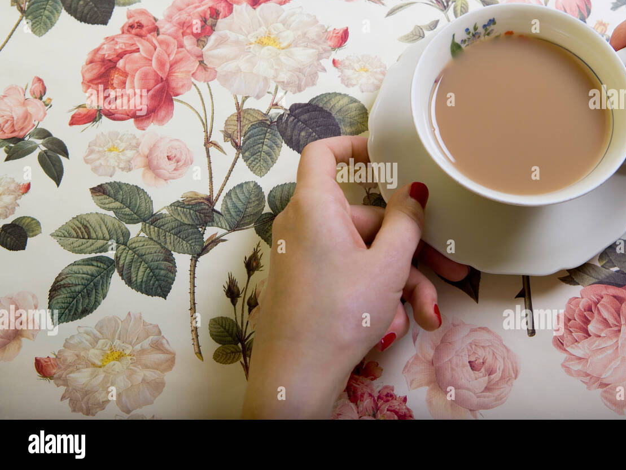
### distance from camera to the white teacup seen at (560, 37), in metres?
0.284 metres.

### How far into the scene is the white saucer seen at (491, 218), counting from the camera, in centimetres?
The camera is 28.1 centimetres from the white saucer seen at (491, 218).

